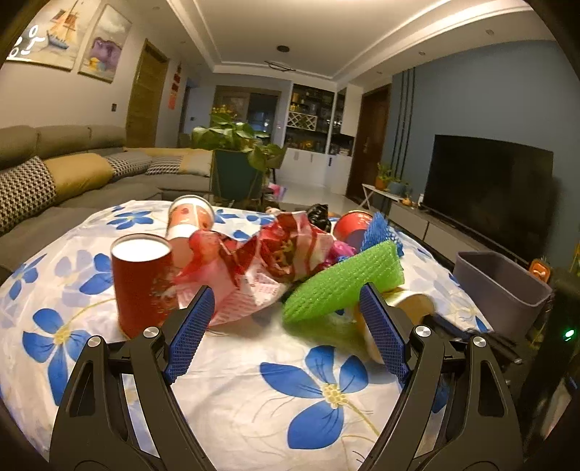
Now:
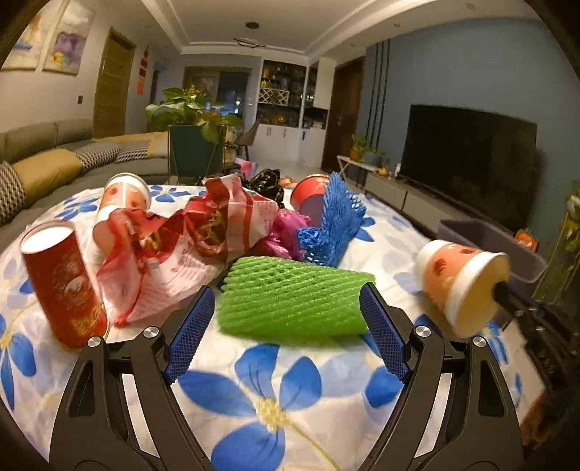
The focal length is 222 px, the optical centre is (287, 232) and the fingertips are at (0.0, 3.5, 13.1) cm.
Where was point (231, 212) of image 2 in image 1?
[299, 242]
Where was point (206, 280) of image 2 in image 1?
[279, 295]
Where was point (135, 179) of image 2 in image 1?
[203, 202]
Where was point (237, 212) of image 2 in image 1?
[304, 242]
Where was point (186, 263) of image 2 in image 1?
[262, 281]
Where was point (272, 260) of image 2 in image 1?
[328, 281]
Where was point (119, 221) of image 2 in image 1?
[206, 241]
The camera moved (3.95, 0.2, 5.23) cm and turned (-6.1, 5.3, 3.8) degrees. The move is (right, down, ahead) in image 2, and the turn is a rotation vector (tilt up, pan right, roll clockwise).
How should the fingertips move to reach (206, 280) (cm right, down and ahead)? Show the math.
Match in image 1: (279, 295)
Lens distortion: too large to triangulate
Depth by eye ≈ 16.4 cm
Right of the camera ≈ -6.4 cm
Down from the camera ≈ 3.8 cm
Offset = (right, down, depth) − fingertips = (-6.4, 3.8, 16.4) − (0.0, 3.5, 13.1) = (-6.4, 0.3, 3.3) cm
Between the fingers? no
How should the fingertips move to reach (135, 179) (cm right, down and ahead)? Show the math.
Match in image 1: (203, 202)
Lens distortion: too large to triangulate
Depth by eye ≈ 21.7 cm
Right of the camera ≈ -18.5 cm
Down from the camera ≈ -6.4 cm
Offset = (right, down, depth) − fingertips = (-18.5, -6.4, 21.7) − (0.0, 3.5, 13.1) = (-18.5, -9.9, 8.6) cm
Between the fingers? no
